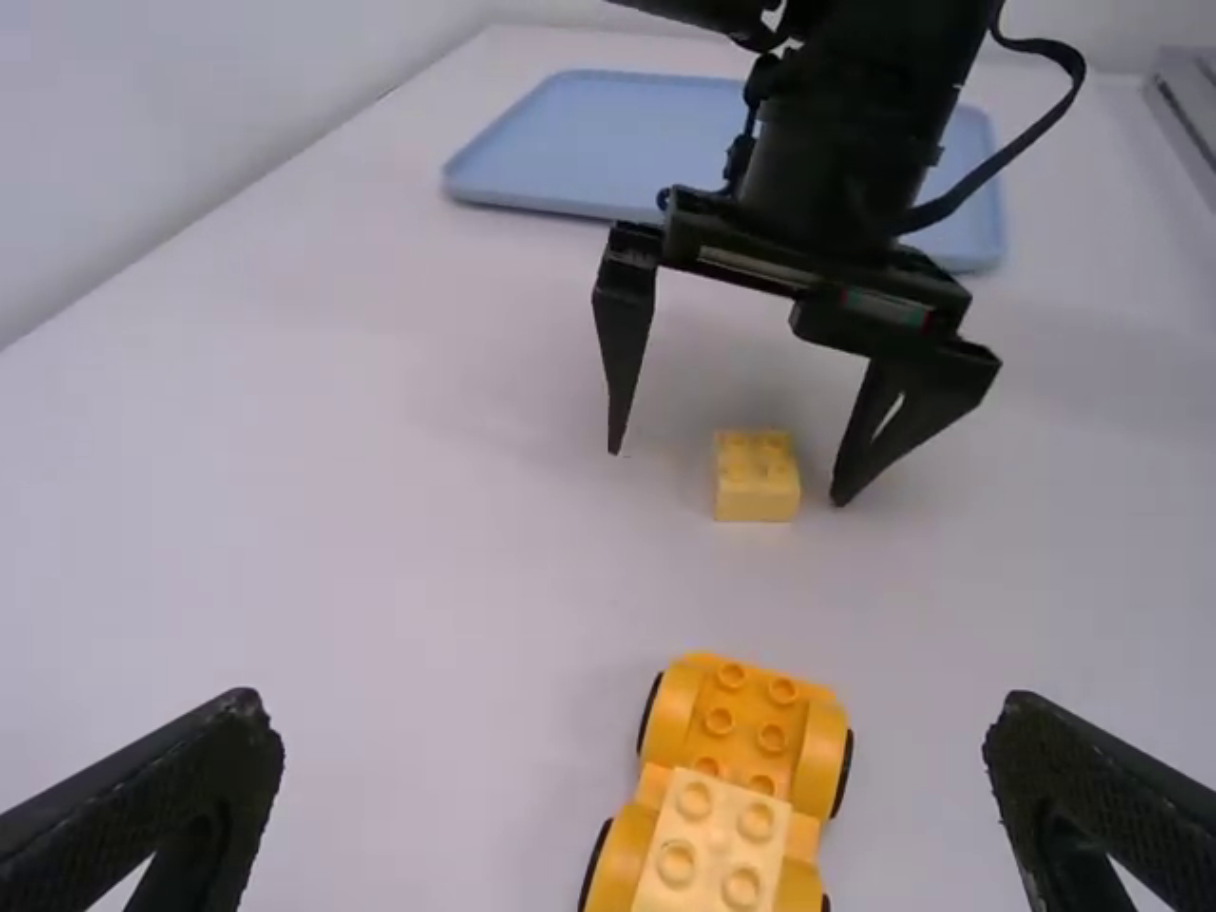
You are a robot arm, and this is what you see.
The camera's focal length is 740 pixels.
| dist the car @ 759,722 to the paler yellow block @ 711,846 (millimeters) | 49 |
| the small yellow block @ 755,475 span across (millimeters) | 34 |
